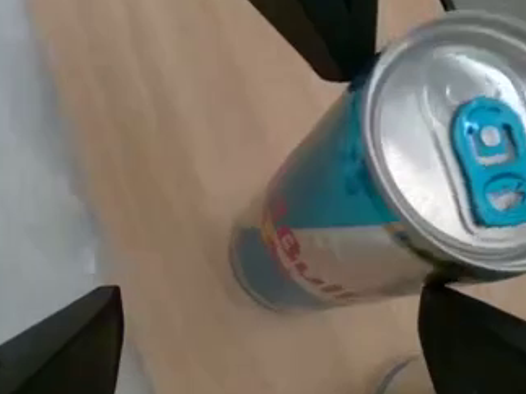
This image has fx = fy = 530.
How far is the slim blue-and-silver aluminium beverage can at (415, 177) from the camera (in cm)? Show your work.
Actual span: about 4.7 cm
Opposite edges: (394, 45), (432, 275)
Span in pixels = sqrt((432 - 394)^2 + (275 - 45)^2) = 233 px
Distance from the camera = focal length * actual span / span in pixels = 530 * 4.7 / 233 = 10.7 cm
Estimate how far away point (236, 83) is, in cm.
23.8
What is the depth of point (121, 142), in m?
0.224
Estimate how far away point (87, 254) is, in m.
0.258
